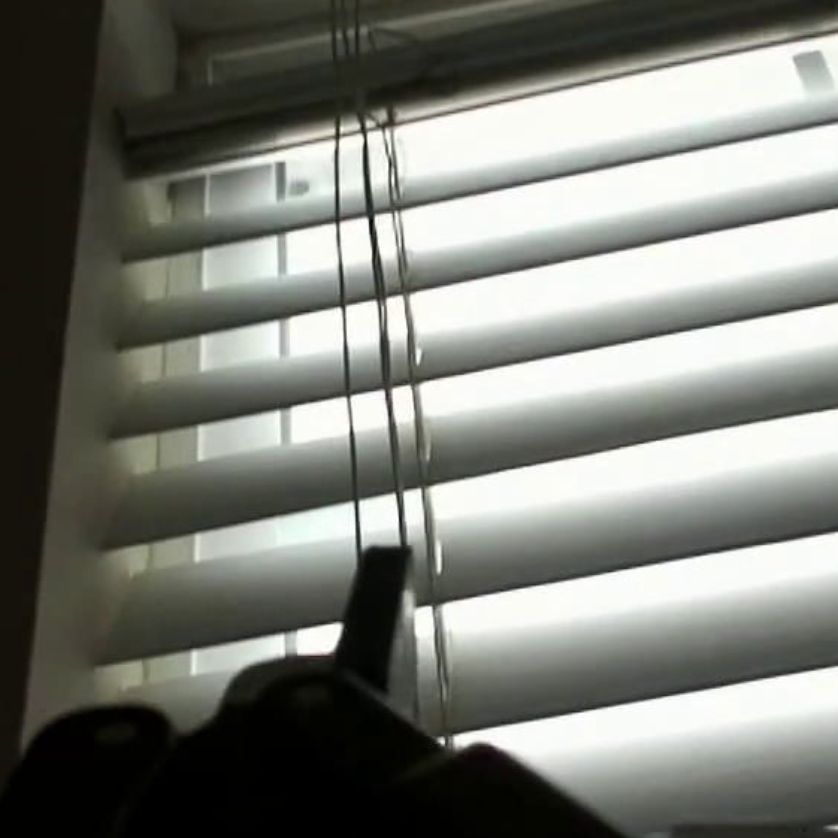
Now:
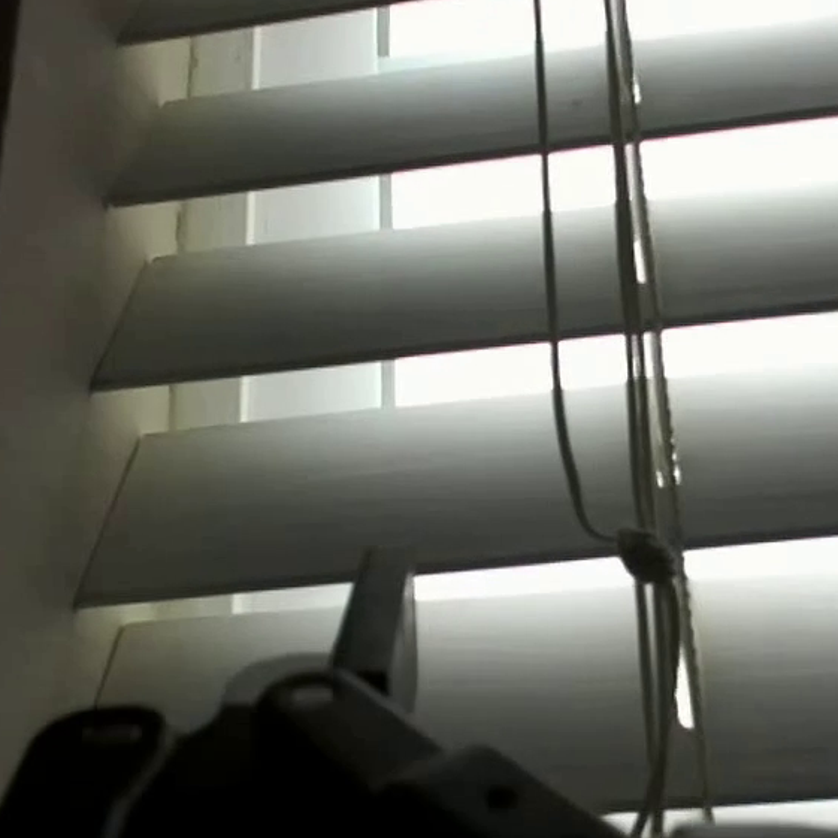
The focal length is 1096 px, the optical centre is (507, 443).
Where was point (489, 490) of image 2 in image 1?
hidden
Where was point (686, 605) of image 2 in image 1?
out of view
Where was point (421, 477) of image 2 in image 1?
hidden
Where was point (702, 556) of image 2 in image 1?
out of view
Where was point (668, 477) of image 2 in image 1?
hidden
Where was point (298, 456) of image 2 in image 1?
hidden
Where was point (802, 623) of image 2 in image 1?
out of view
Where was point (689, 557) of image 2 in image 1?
out of view
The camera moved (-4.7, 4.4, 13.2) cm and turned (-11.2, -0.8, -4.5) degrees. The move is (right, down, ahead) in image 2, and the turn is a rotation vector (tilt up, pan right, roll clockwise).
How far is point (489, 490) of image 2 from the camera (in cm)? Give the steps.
Match in image 1: hidden, so can't triangulate
Depth ~ 21.2 cm
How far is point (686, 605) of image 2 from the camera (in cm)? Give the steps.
Match in image 1: out of view, so can't triangulate
Depth ~ 20.4 cm
